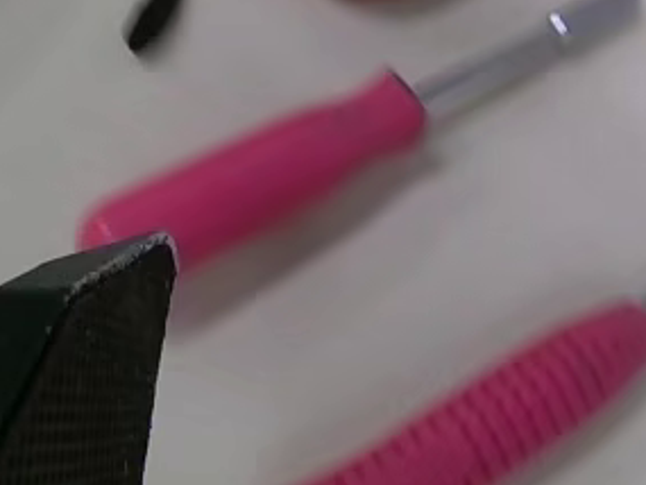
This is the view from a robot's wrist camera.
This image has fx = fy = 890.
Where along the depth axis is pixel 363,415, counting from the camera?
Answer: roughly 19.4 cm
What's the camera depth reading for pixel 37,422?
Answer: roughly 6.9 cm
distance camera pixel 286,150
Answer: roughly 20.4 cm
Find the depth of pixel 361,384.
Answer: roughly 19.6 cm
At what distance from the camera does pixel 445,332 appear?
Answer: roughly 20.3 cm
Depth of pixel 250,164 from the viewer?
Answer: roughly 20.0 cm
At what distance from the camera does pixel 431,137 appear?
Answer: roughly 22.3 cm
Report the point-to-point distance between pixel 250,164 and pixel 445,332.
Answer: roughly 5.8 cm
